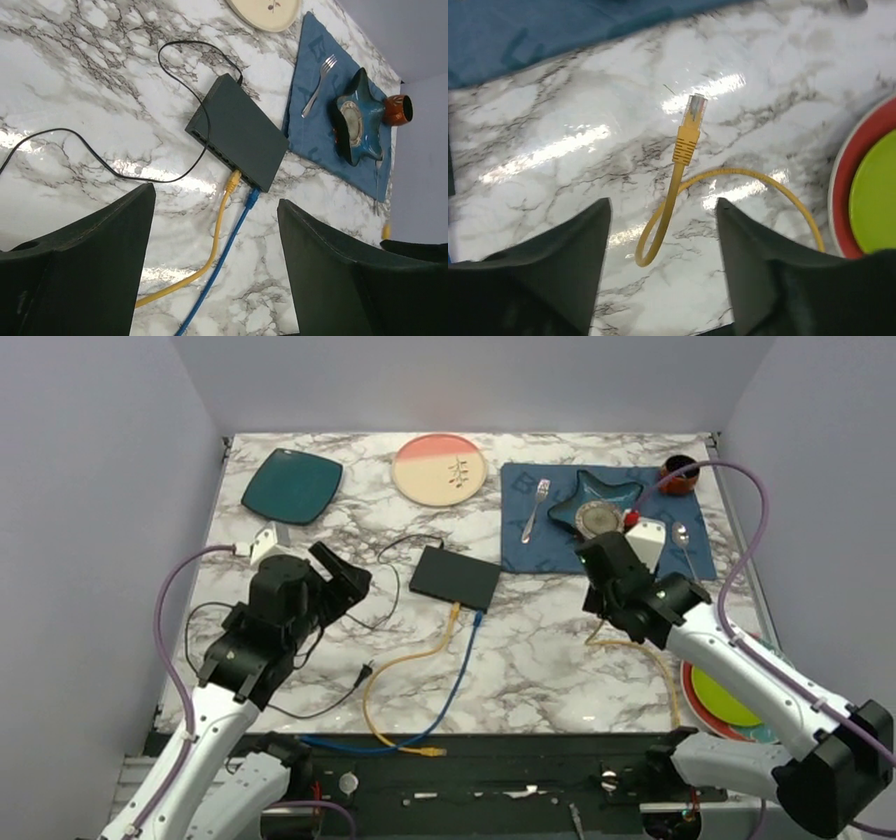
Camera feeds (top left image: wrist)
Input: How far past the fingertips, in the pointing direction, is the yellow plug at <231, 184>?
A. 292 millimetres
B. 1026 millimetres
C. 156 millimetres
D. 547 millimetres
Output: C. 156 millimetres
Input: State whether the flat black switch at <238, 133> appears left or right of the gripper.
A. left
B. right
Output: B. right
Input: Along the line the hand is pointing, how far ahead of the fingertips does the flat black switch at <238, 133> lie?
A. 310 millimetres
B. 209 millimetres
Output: B. 209 millimetres
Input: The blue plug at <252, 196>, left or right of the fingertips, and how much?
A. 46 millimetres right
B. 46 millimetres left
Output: A. 46 millimetres right
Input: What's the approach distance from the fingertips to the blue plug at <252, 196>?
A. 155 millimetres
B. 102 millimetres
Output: A. 155 millimetres
